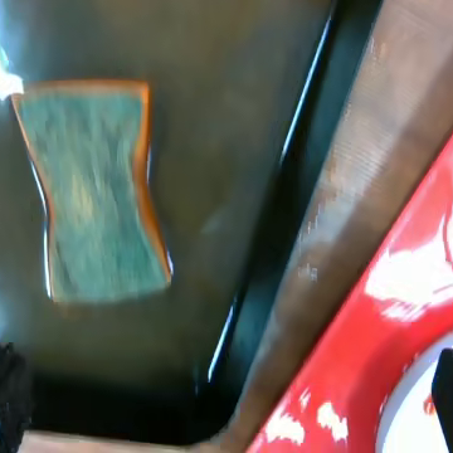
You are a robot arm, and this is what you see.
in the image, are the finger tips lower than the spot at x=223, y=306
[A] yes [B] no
[A]

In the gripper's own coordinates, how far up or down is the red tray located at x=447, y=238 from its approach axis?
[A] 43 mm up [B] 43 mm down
[B]

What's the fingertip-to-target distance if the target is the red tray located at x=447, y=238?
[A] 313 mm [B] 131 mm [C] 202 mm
[C]

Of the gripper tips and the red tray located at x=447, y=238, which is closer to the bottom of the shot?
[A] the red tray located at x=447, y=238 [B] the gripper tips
[B]

